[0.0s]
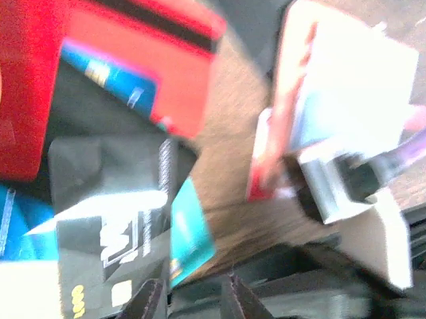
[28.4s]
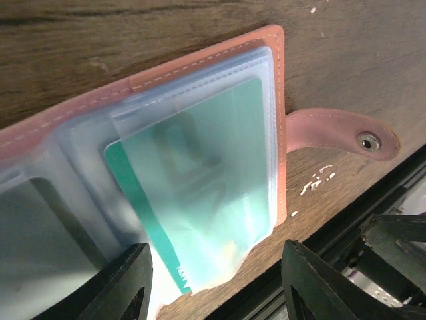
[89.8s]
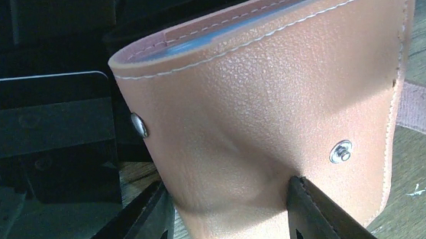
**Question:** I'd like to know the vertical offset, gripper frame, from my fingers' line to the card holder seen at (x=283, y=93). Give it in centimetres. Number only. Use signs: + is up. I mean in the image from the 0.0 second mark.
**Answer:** +4.4

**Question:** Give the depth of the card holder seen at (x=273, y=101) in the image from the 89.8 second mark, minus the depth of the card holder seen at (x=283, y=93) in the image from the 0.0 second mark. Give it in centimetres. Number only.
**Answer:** -9.9

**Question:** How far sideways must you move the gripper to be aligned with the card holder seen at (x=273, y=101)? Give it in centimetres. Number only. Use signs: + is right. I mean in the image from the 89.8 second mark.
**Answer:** +1.0

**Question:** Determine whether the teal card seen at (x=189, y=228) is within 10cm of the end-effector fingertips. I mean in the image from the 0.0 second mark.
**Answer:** Yes

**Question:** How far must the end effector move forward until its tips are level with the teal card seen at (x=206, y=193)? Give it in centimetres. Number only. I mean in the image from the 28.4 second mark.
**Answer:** 1.0

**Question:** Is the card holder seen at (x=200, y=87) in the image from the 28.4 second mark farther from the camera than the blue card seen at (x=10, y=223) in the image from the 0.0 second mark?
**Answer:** No

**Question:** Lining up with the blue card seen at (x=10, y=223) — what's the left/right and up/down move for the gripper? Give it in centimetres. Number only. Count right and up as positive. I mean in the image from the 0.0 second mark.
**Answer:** [-6.7, +1.1]

